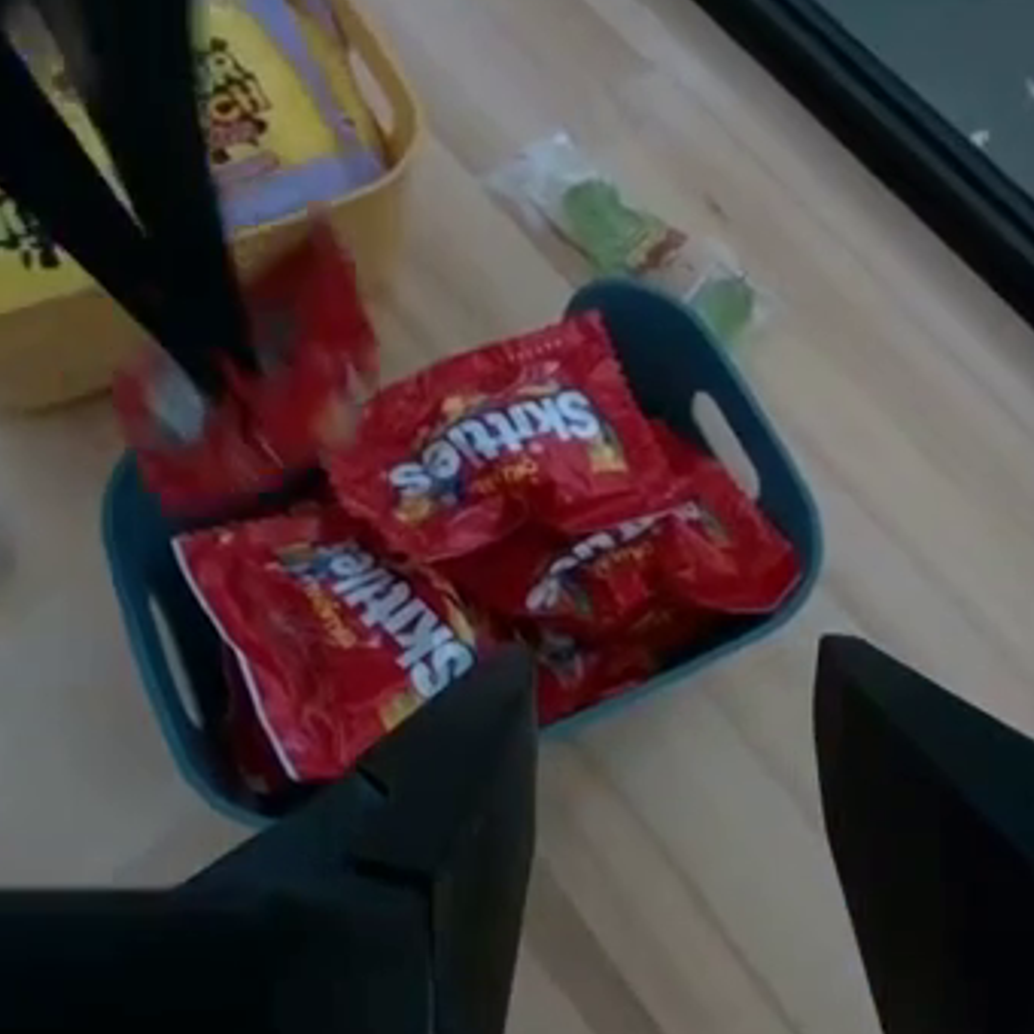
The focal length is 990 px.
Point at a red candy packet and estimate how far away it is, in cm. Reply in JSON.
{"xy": [506, 442], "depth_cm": 23.6}
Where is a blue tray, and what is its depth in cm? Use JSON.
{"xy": [682, 369], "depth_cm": 26.6}
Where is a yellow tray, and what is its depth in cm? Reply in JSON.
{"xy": [34, 354], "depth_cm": 25.7}
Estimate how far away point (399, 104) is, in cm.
28.9
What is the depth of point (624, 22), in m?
0.39
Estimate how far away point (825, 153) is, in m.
0.37
